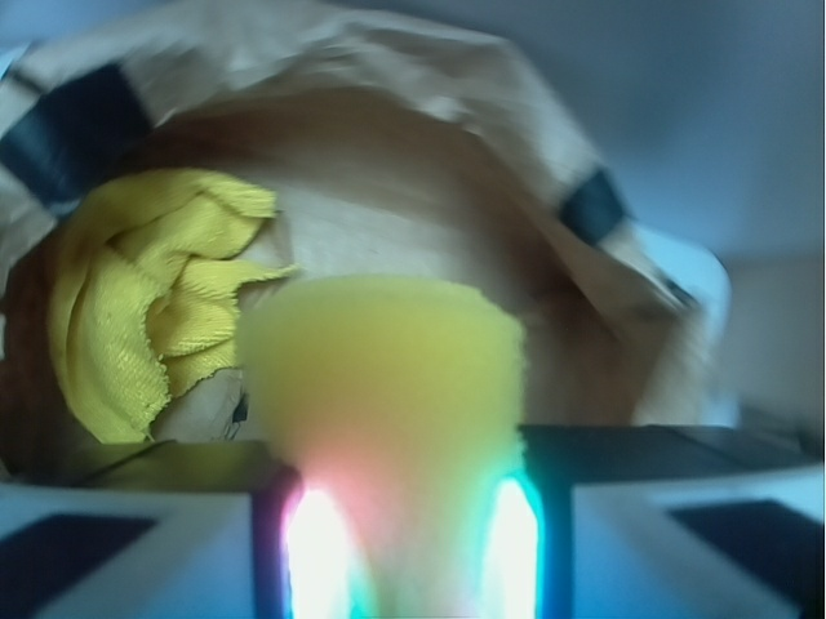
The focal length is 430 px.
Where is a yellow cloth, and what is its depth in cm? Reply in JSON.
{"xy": [142, 303], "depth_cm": 15.1}
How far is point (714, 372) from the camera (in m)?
0.227
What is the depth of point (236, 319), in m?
0.184
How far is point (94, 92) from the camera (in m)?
0.102
